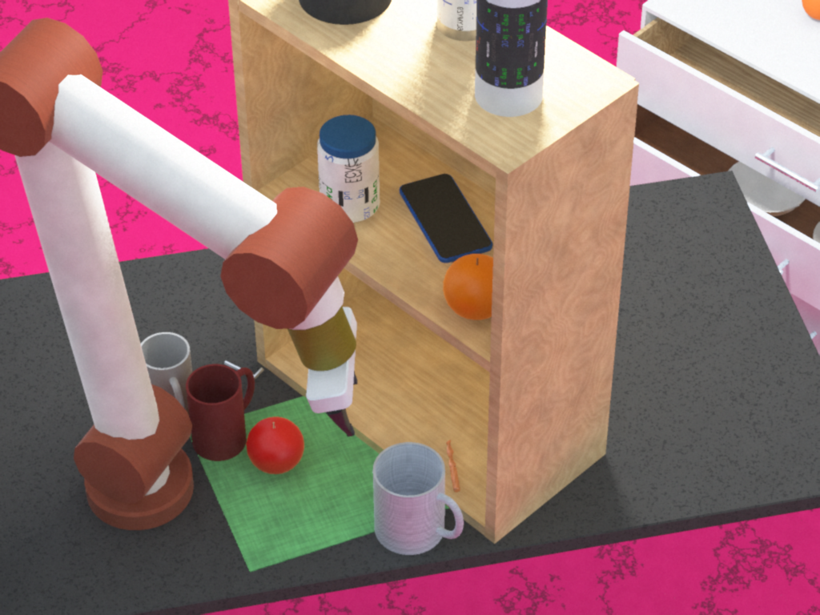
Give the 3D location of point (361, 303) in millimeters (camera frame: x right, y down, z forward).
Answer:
(-68, -5, 3047)

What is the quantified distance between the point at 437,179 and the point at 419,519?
1.416ft

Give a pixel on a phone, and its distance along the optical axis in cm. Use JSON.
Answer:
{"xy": [445, 218], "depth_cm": 270.7}

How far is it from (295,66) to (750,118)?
107.7 cm

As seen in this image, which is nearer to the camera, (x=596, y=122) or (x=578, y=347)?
(x=596, y=122)

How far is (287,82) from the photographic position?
2685mm

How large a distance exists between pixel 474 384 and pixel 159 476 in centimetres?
45.4

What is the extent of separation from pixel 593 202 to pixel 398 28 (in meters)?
0.30

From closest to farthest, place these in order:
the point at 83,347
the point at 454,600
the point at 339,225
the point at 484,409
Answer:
the point at 339,225 < the point at 83,347 < the point at 484,409 < the point at 454,600

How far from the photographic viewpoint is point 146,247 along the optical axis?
4.25m

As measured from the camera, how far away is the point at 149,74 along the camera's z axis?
4620 millimetres

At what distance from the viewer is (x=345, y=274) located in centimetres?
300.9

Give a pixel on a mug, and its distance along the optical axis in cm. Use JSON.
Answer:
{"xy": [218, 410], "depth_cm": 279.5}

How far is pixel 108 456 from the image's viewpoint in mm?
2704

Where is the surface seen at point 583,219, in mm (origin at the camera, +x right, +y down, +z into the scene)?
(200, -102, 2490)

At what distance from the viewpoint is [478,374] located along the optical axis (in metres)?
2.95

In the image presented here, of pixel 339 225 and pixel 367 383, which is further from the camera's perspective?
pixel 367 383

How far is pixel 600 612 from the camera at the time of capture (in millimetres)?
3622

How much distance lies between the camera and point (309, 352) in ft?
7.86
